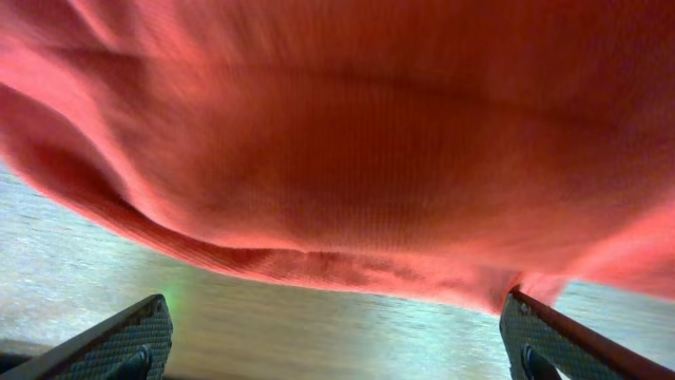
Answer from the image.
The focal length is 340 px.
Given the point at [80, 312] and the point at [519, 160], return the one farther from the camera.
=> the point at [80, 312]
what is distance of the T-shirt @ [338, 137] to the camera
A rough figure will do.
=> 3 inches
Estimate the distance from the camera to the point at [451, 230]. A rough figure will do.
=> 3 inches
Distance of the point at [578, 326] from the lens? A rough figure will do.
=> 3 inches
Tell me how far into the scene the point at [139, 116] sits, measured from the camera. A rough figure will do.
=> 3 inches
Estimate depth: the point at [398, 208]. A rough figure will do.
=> 3 inches
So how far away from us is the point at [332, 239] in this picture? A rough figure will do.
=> 4 inches
